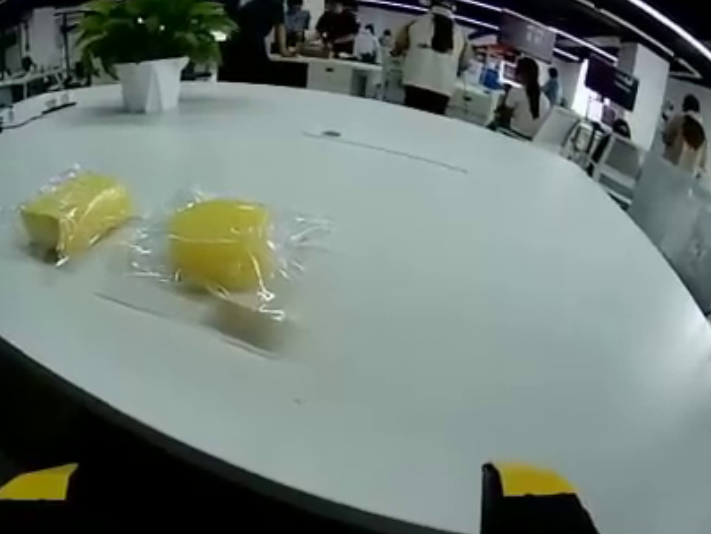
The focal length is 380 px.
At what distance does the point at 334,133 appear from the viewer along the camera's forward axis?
0.667 metres

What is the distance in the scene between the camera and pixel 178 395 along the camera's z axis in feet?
0.587

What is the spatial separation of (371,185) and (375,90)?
308.5 cm

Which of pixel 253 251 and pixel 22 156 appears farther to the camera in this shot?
pixel 22 156

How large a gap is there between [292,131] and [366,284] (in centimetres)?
45.0

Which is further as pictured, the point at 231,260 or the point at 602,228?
the point at 602,228

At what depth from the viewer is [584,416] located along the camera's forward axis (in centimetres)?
21.7

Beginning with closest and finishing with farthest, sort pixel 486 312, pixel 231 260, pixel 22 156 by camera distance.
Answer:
pixel 231 260 < pixel 486 312 < pixel 22 156

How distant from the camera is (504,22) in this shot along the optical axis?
253.0cm

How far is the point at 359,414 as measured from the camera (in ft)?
0.636

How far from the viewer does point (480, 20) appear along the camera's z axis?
5054mm

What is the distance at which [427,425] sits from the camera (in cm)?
19.5

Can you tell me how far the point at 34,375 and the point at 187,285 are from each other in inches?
5.10

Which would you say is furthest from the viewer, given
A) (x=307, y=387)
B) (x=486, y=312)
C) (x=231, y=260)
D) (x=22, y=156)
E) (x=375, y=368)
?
(x=22, y=156)

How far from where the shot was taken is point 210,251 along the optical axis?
9.55 inches

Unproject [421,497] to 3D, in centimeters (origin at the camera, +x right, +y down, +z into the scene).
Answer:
(3.7, 11.0, 15.8)

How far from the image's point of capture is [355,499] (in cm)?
15.3

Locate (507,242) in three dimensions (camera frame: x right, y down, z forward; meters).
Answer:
(0.176, -0.030, 0.410)

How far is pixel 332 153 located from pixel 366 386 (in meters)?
0.427

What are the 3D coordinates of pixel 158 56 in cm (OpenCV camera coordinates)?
(-40.1, -48.0, 65.3)

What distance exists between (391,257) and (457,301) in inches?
2.86

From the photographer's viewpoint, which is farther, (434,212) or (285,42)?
(285,42)

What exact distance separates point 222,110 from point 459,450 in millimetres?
805
